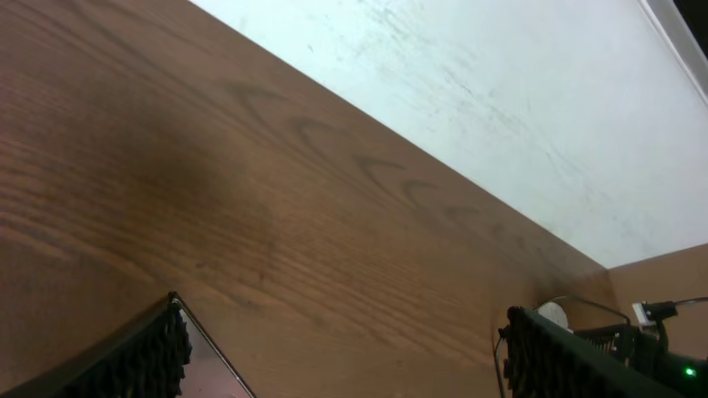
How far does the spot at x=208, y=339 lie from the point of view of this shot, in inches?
~12.3 in

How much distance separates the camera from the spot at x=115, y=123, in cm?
~34.0 cm

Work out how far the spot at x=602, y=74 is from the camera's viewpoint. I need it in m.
~0.509 m

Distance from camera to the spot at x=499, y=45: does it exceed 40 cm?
yes

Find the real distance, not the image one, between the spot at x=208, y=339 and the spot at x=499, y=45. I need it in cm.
~49.4 cm

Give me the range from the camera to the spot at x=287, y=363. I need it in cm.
~35.0 cm

